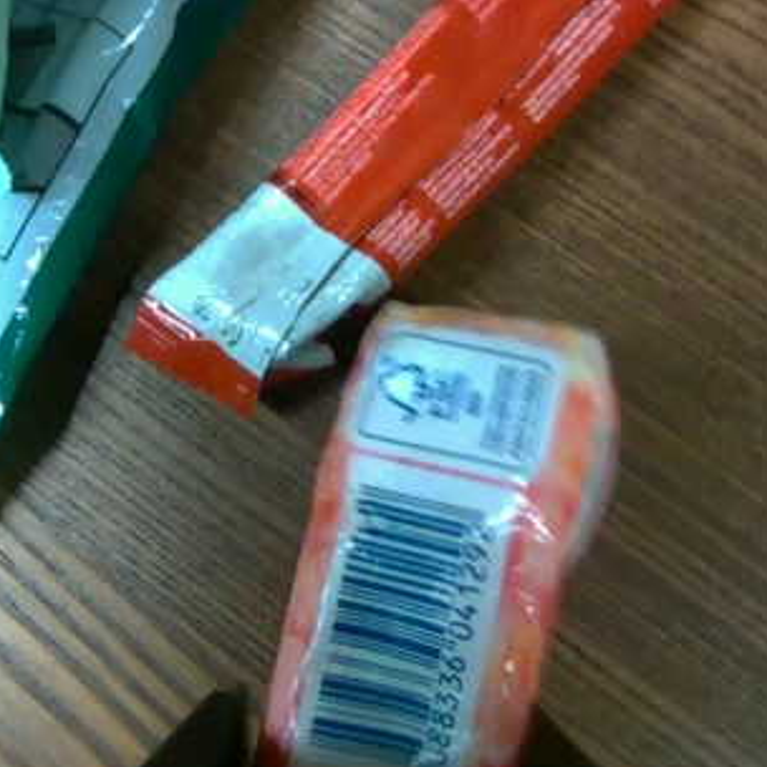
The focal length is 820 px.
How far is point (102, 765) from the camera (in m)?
0.133
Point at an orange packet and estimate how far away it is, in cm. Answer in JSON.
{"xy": [465, 473], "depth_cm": 7.7}
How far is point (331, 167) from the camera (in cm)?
12.2
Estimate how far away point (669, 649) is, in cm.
12.6
